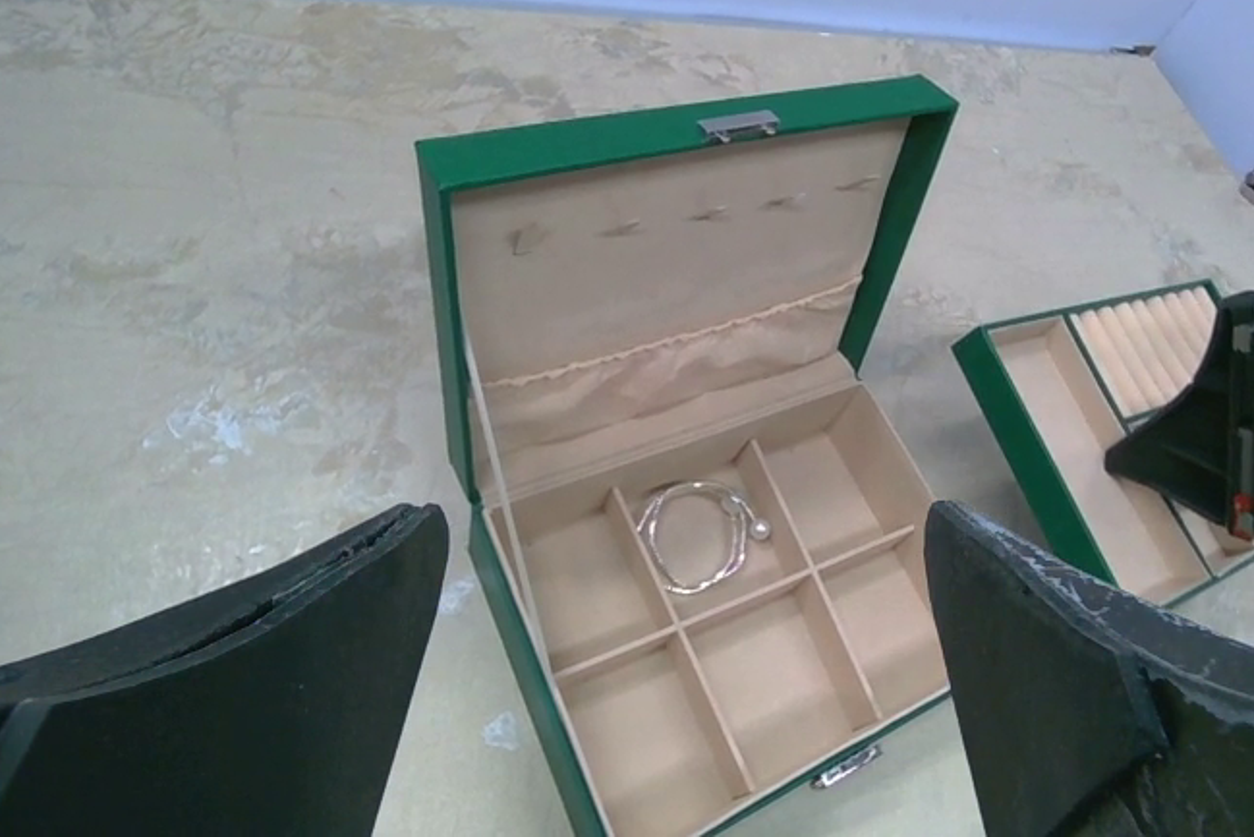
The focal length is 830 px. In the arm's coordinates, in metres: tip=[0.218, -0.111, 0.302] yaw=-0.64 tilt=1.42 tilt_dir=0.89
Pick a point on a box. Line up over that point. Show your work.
Box: at (669, 242)
Going straight down, the gripper lands at: (536, 767)
Offset right in the image ≈ 0.018 m
Offset up in the image ≈ 0.182 m
Image right, in the arm's axes = (cos(yaw), sin(yaw)) = (cos(-0.64), sin(-0.64)) = (0.802, -0.597)
Image up, in the arm's axes = (-sin(yaw), cos(yaw)) = (0.597, 0.802)
Move = offset right × image right + offset up × image up = 0.018 × (0.802, -0.597) + 0.182 × (0.597, 0.802) = (0.123, 0.135) m
Target = tip + move = (0.218, -0.111) + (0.123, 0.135) = (0.341, 0.024) m
Distance to move = √(0.123² + 0.135²) = 0.183 m
Lined up already (within 0.02 m)? 0.183 ≥ 0.02, so no
